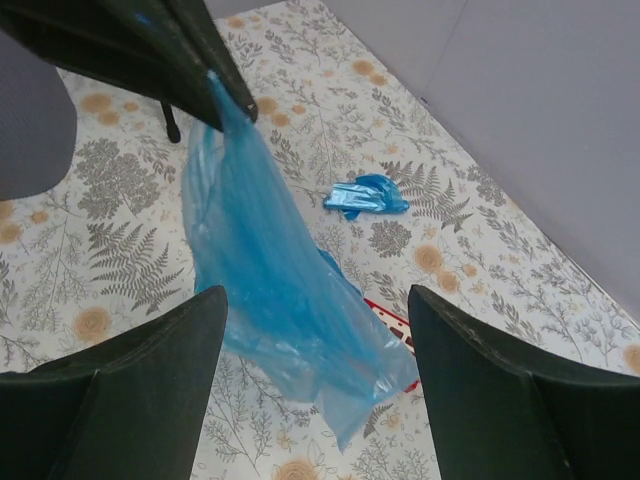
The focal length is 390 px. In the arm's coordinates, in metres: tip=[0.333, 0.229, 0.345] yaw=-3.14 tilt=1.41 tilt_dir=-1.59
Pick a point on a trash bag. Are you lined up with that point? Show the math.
Trash bag: pixel (265, 250)
Spot straight below the gripper: (291, 413)
Offset right in the image ~ -0.022 m
Offset up in the image ~ 0.023 m
Image right, in the arm's axes = (cos(yaw), sin(yaw)) = (cos(-3.14), sin(-3.14)) = (-1.000, -0.002)
Image up, in the arm's axes = (-sin(yaw), cos(yaw)) = (0.002, -1.000)
Move = offset right * image right + offset up * image up = -0.022 * (-1.000, -0.002) + 0.023 * (0.002, -1.000) = (0.022, -0.023) m
Goal = tip + move = (0.333, 0.229) + (0.022, -0.023) = (0.355, 0.206) m
Distance to move = sqrt(0.022**2 + (-0.023)**2) = 0.032 m
Lined up (within 0.02 m)? 0.032 >= 0.02, so no
